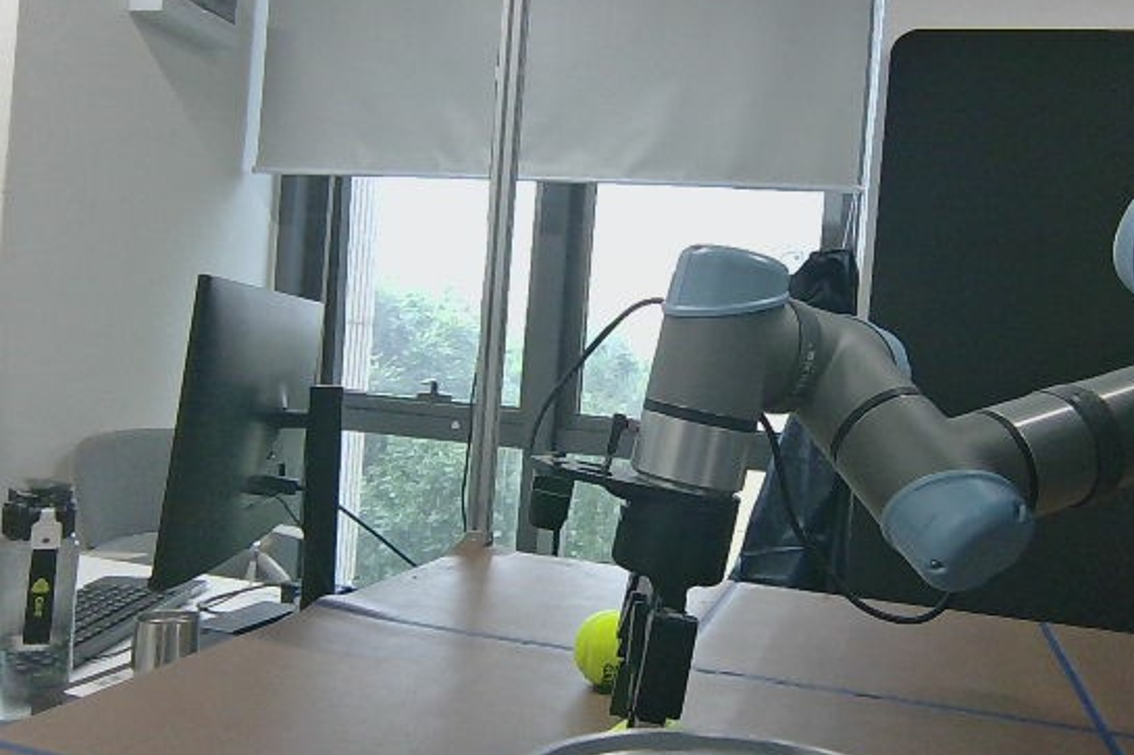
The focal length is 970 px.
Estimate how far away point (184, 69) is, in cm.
251.1
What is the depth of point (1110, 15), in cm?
230.0
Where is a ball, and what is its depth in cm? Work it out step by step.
Position in the image: (598, 633)
Edge pixels: (596, 615), (599, 691)
Span in pixels = √((599 - 596)² + (691 - 615)²) = 76 px
True span ≈ 6.7 cm
Distance = focal length × true span / span in pixels = 970 × 6.7 / 76 = 85.5 cm
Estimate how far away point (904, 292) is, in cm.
223.4
